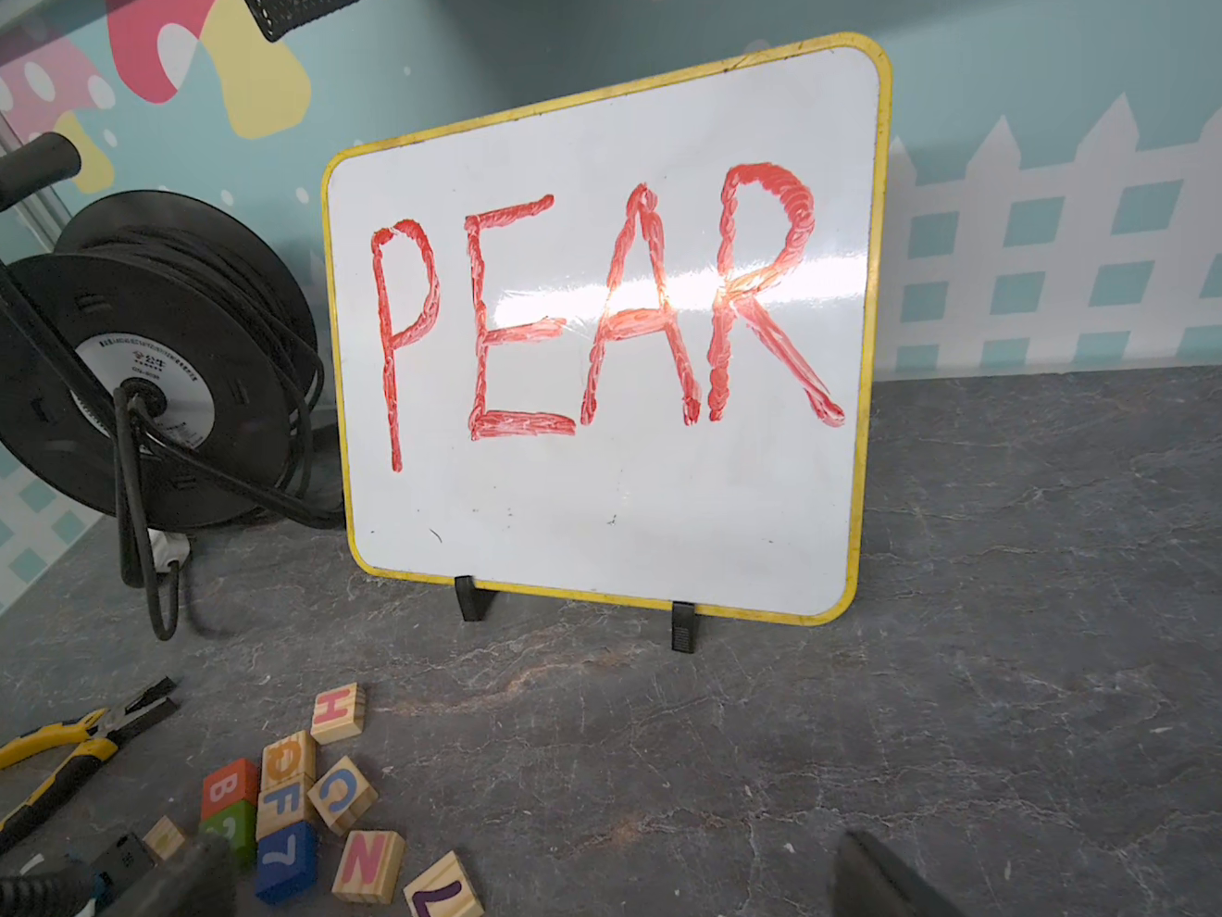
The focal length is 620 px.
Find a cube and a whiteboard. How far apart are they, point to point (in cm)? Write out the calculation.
Cube: at (292, 848), depth ~ 35.1 cm
Whiteboard: at (662, 482), depth ~ 37.6 cm
Offset across the image ~ 29.0 cm
Depth offset = 37.6 - 35.1 = 2.5 cm
Straight-line distance = sqrt(offset across the image**2 + depth offset**2) = sqrt(29.0**2 + 2.5**2) = 29.1 cm
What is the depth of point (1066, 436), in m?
0.42
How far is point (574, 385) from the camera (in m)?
0.39
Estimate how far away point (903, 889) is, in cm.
8.4
